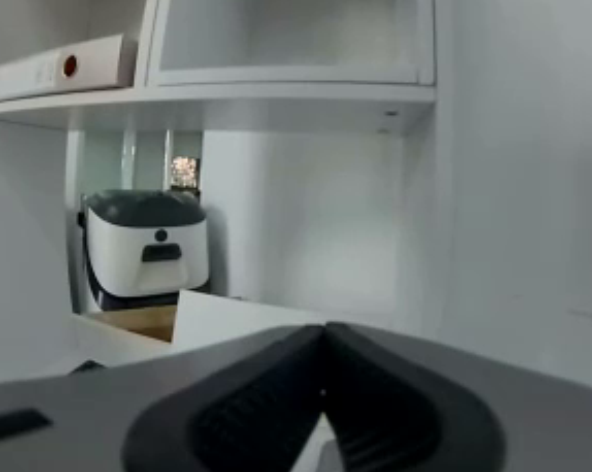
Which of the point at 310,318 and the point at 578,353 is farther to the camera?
the point at 310,318

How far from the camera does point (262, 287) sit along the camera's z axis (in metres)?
1.115

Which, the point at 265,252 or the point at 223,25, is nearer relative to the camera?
the point at 223,25

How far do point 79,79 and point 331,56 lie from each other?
1.235 ft

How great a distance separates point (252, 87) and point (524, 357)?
478 mm

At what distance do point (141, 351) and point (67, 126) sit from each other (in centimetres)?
46.8

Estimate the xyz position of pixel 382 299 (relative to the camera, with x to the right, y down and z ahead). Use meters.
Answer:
(0.168, 0.130, 0.608)

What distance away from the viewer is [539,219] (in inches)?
13.13

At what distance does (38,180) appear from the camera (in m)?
0.532

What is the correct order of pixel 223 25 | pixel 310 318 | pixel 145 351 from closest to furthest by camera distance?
1. pixel 223 25
2. pixel 310 318
3. pixel 145 351

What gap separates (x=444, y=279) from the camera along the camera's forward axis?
25.0 cm

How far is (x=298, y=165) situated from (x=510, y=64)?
573mm

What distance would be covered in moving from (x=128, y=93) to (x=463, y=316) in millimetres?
542

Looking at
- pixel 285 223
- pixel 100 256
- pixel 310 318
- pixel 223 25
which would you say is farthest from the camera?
pixel 100 256

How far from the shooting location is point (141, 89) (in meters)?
0.282

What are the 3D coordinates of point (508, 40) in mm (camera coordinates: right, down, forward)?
(306, -270, 325)

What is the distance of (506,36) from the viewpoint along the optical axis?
1.072 feet

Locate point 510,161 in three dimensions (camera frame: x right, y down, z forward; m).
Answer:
(0.295, -0.091, 0.360)

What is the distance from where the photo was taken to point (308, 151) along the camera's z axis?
784 millimetres

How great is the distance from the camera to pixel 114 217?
1193 millimetres

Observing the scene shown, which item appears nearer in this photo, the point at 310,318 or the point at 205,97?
the point at 205,97

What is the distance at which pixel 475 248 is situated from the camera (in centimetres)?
42.5

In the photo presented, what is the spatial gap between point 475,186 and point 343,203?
12.94 inches
